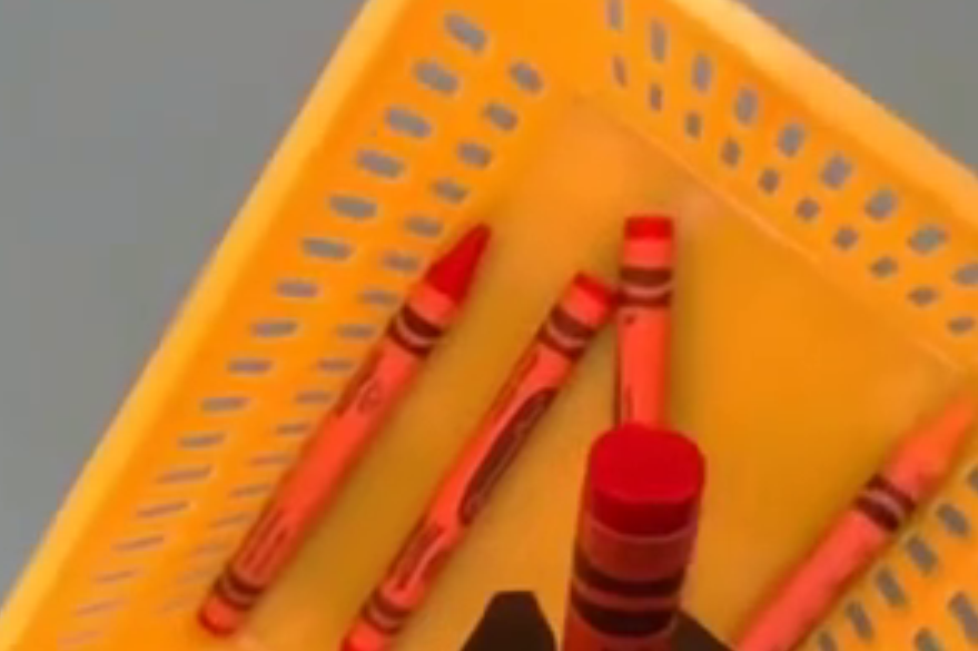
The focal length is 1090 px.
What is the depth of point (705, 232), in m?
0.17
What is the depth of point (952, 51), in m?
0.16
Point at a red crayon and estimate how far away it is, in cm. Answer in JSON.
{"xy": [652, 235], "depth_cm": 17.1}
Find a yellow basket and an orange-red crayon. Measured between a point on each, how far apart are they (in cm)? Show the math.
Yellow basket: pixel (562, 91), depth ~ 17.4 cm
Orange-red crayon: pixel (428, 308), depth ~ 18.2 cm
Gap across the image ~ 4.0 cm
Depth gap = 18.2 - 17.4 = 0.8 cm
Straight-line distance = sqrt(gap across the image**2 + depth gap**2) = sqrt(4.0**2 + 0.8**2) = 4.1 cm
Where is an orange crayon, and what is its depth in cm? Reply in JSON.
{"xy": [909, 475], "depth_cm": 17.0}
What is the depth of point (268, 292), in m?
0.15
